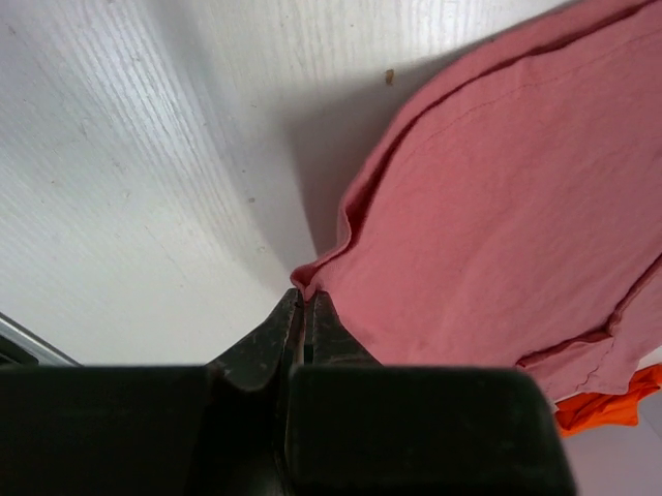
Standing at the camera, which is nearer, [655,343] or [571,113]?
[571,113]

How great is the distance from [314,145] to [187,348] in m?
0.166

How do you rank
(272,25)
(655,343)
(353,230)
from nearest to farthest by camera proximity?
(272,25), (353,230), (655,343)

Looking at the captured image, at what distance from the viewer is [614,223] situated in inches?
11.22

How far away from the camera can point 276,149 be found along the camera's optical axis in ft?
0.562

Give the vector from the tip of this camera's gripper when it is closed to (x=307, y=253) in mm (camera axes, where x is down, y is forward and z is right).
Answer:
(-16, 77, -3)

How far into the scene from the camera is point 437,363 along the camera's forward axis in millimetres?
382

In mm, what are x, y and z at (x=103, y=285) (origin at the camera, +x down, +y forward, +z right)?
(17, 204, -111)

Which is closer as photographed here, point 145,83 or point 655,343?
point 145,83

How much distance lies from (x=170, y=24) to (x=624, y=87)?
0.205 meters

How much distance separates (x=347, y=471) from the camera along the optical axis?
30mm

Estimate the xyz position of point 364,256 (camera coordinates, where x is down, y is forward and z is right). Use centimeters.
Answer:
(0.3, 23.2, 2.4)

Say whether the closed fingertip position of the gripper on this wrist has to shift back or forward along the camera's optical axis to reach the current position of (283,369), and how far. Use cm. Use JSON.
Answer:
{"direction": "back", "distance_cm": 7.1}

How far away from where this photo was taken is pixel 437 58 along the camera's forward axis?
159 millimetres

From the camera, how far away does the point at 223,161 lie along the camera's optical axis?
0.555ft

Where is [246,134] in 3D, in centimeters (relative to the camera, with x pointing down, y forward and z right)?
(-4.7, 16.3, -3.1)

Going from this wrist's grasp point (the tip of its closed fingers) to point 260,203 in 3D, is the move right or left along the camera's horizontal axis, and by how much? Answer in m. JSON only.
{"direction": "left", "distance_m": 0.024}

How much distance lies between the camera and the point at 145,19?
124 millimetres

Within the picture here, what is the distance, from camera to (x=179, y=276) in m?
0.214

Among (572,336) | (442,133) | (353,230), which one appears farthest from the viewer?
(572,336)

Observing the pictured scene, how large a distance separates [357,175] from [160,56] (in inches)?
3.60

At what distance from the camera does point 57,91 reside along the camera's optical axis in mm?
133

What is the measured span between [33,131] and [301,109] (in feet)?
0.315

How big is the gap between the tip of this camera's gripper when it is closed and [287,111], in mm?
73

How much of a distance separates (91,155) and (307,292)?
9.8 centimetres

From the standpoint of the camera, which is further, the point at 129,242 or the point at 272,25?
the point at 129,242

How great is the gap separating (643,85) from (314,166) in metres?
0.166
